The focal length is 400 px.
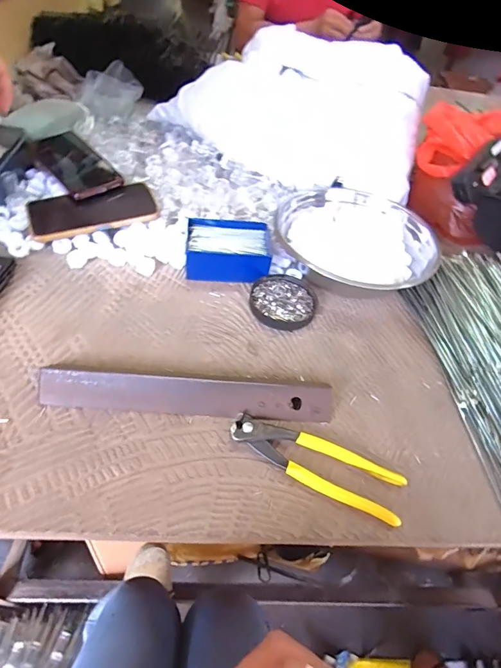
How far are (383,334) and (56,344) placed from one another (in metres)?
0.387

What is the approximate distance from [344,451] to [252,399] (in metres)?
0.103

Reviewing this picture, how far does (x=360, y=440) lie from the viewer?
15.70 inches

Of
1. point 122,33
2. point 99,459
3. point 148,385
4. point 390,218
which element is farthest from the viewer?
point 122,33

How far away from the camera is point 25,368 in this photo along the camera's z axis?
0.407 metres

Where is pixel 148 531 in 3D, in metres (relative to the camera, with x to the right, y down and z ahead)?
(-0.083, 0.160, 0.321)

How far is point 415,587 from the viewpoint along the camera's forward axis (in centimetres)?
98.7

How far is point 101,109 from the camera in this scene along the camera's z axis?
763mm

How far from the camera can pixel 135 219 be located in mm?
548

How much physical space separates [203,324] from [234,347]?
0.050 metres

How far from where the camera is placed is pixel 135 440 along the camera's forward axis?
0.369m

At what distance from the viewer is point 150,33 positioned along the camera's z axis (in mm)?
832

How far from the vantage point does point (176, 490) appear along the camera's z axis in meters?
0.345

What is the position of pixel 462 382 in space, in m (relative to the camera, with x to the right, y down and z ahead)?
(0.243, 0.056, 0.454)

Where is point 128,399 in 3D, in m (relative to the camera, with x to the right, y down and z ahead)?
(-0.120, 0.064, 0.388)

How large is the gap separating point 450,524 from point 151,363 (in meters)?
0.328

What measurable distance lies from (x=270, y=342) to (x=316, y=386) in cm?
8.9

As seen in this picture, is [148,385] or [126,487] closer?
[126,487]

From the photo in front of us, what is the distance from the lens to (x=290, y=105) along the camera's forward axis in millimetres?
700

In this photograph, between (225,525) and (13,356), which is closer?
(225,525)

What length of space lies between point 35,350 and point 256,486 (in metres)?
0.273

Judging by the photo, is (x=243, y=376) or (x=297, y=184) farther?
(x=297, y=184)

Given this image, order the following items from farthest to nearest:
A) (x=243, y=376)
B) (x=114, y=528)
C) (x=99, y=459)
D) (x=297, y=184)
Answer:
1. (x=297, y=184)
2. (x=243, y=376)
3. (x=99, y=459)
4. (x=114, y=528)
